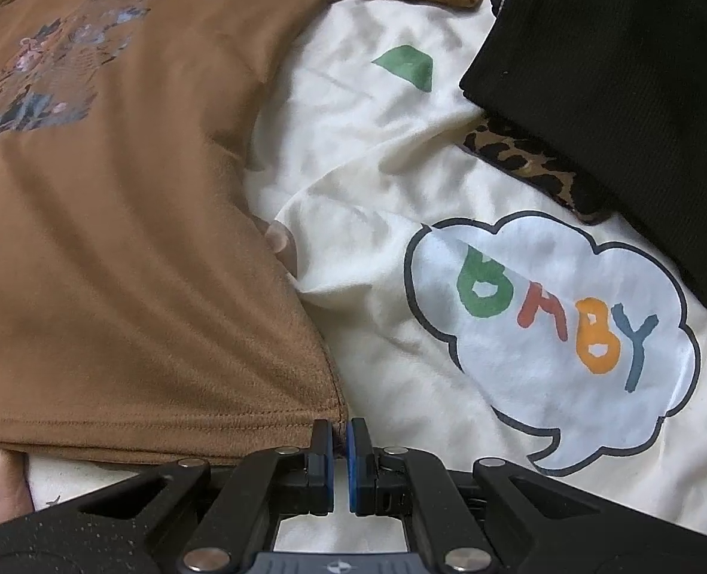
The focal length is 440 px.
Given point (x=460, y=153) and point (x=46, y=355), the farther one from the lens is point (x=460, y=153).
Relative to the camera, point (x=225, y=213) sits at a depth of 8.8 in.
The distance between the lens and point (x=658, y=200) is 8.0 in.
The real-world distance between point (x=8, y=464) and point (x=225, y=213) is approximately 7.7 in.
